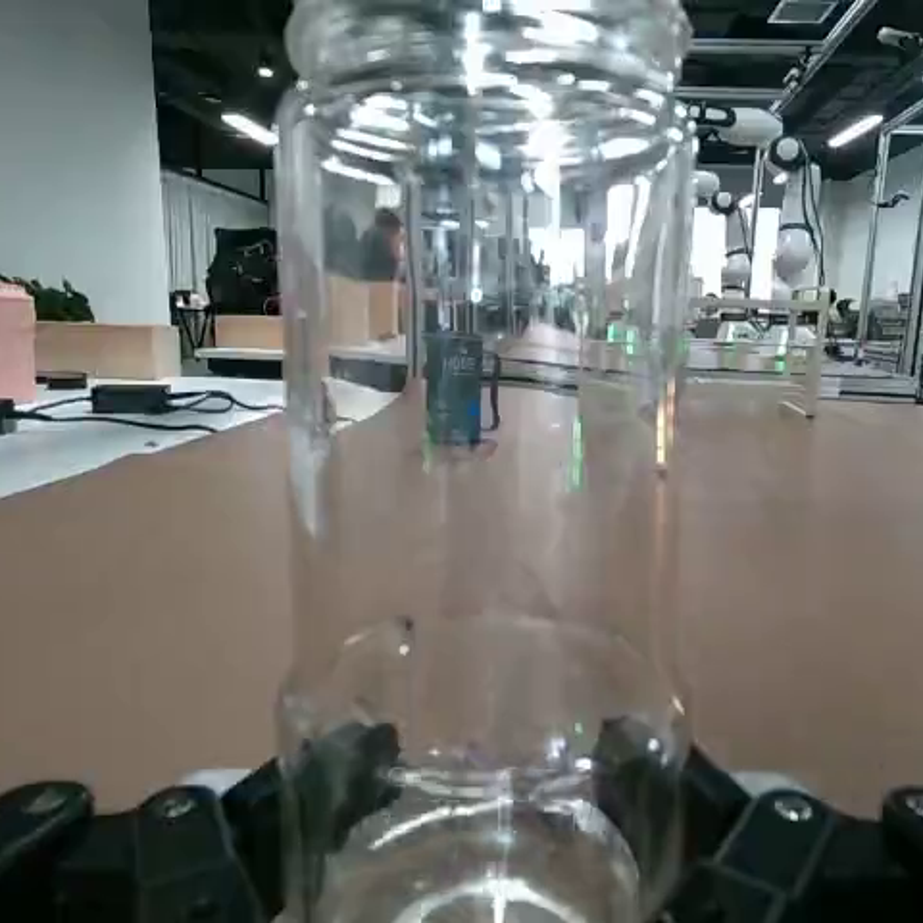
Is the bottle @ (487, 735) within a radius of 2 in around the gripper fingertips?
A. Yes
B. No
B. No
